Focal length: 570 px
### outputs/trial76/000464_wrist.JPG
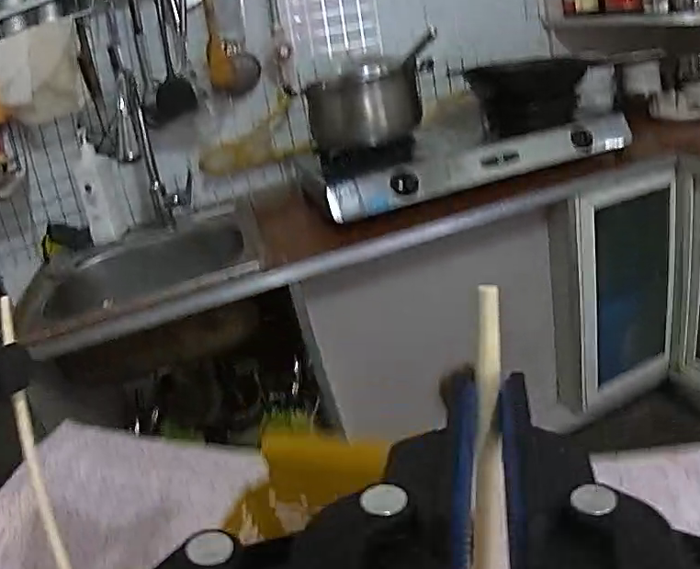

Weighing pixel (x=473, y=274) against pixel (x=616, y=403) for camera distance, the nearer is pixel (x=473, y=274).
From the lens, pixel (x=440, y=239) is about 1109 mm away.
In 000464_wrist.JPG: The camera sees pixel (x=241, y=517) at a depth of 327 mm.
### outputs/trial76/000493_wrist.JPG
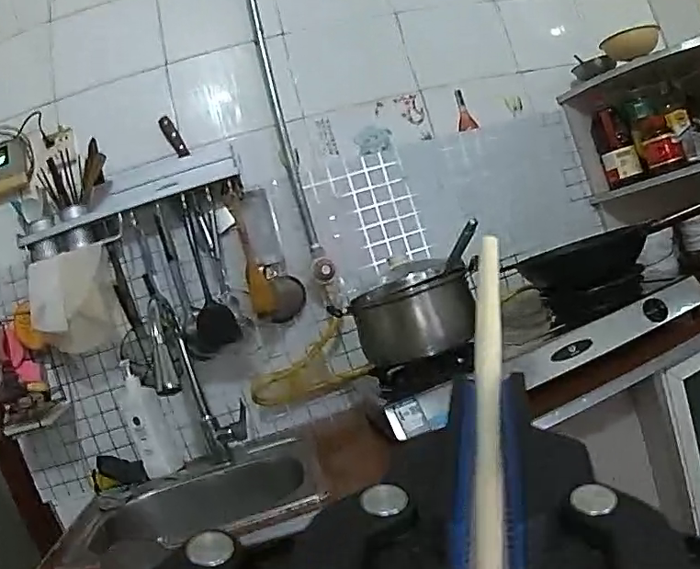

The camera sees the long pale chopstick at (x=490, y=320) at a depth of 139 mm.
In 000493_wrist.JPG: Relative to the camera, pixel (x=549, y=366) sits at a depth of 958 mm.
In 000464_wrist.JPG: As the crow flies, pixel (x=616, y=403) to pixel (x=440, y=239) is 730 mm.
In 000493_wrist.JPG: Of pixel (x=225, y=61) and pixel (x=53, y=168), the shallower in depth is pixel (x=53, y=168).
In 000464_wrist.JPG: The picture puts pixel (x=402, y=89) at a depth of 1105 mm.
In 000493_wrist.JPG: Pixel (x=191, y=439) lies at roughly 1349 mm from the camera.
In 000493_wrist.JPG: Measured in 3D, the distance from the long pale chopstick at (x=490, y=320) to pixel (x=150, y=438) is 1305 mm.
